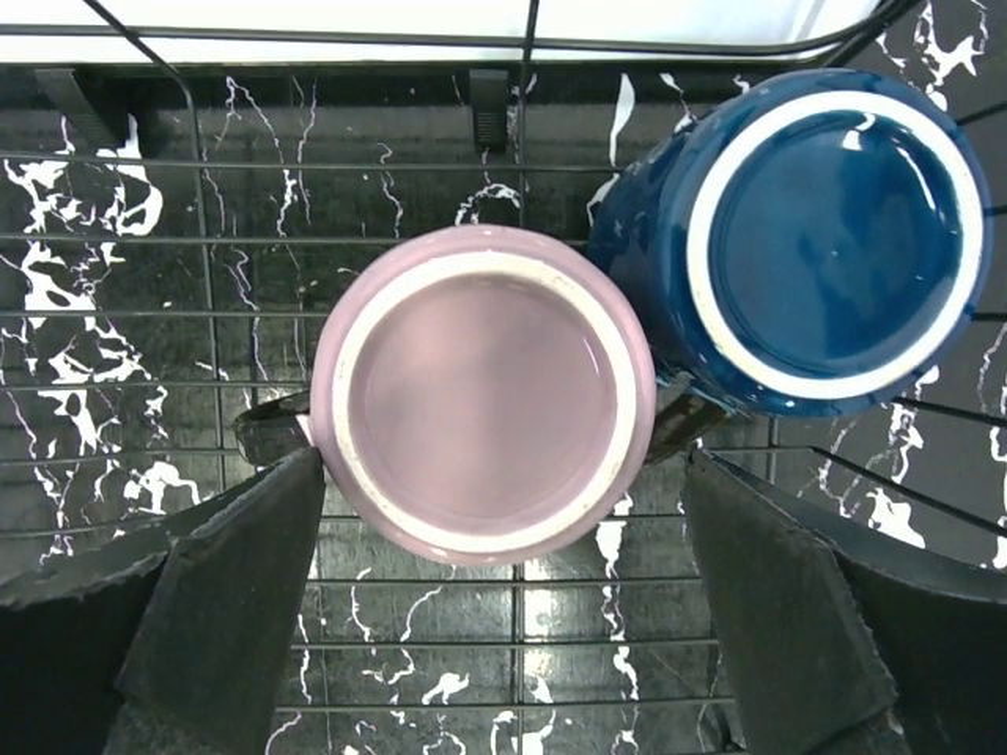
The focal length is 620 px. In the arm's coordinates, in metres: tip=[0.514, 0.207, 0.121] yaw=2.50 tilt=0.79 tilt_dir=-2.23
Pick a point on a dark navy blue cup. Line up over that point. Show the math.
Dark navy blue cup: at (795, 247)
Going straight down, the gripper lands at: (502, 464)
Error right in the picture ≈ 0.068 m
Error up in the picture ≈ 0.051 m
Picture right, in the arm's axes = (cos(yaw), sin(yaw)) = (cos(2.50), sin(2.50)) = (-0.801, 0.598)
Picture up, in the arm's axes = (-sin(yaw), cos(yaw)) = (-0.598, -0.801)
Move = error right × picture right + error up × picture up = 0.068 × (-0.801, 0.598) + 0.051 × (-0.598, -0.801) = (-0.085, 0.000) m
Goal = tip + move = (0.514, 0.207) + (-0.085, 0.000) = (0.429, 0.207) m
Length of the move = √((-0.085)² + 0.000²) = 0.085 m
Lined up to begin with (within 0.02 m)? 0.085 ≥ 0.02, so no
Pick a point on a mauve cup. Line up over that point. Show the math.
Mauve cup: at (477, 408)
Going straight down, the gripper lands at: (502, 464)
Error right in the picture ≈ -0.006 m
Error up in the picture ≈ 0.014 m
Picture right, in the arm's axes = (cos(yaw), sin(yaw)) = (cos(2.50), sin(2.50)) = (-0.801, 0.598)
Picture up, in the arm's axes = (-sin(yaw), cos(yaw)) = (-0.598, -0.801)
Move = error right × picture right + error up × picture up = -0.006 × (-0.801, 0.598) + 0.014 × (-0.598, -0.801) = (-0.004, -0.015) m
Goal = tip + move = (0.514, 0.207) + (-0.004, -0.015) = (0.510, 0.192) m
Length of the move = √((-0.004)² + (-0.015)²) = 0.016 m
Lined up to begin with (within 0.02 m)? 0.016 < 0.02, so yes
